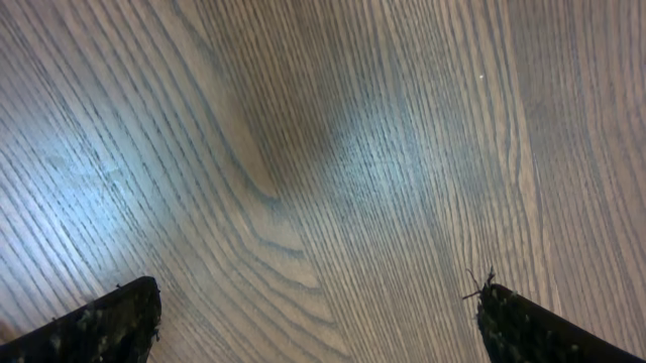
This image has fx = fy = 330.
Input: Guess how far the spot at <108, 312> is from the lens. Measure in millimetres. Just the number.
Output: 73
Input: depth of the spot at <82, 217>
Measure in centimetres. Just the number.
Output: 18.7
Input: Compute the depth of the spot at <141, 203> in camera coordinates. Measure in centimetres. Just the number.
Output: 18.9
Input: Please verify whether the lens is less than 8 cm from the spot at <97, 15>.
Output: nope
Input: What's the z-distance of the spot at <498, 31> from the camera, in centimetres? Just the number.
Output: 18.9
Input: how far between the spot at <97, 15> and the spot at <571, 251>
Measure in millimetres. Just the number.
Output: 334
